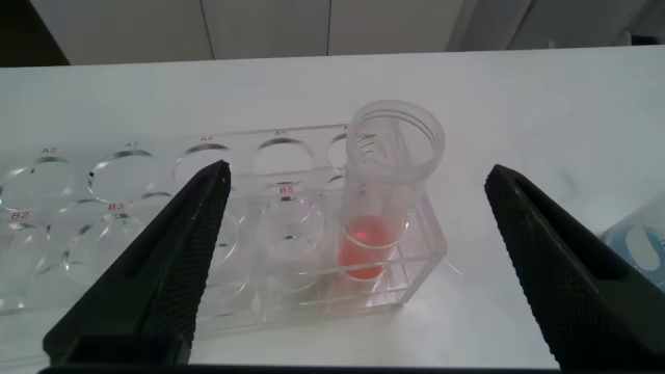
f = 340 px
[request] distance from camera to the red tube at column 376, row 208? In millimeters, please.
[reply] 122 millimeters from the camera.
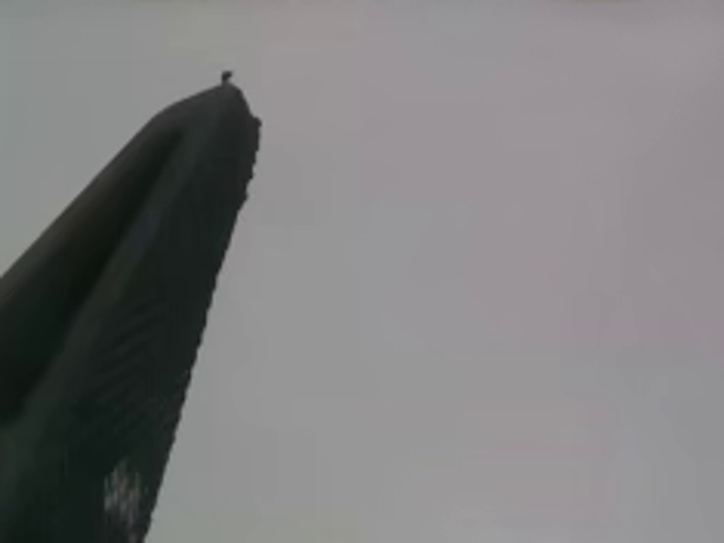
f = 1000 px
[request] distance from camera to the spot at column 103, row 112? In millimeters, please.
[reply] 367 millimeters from the camera.
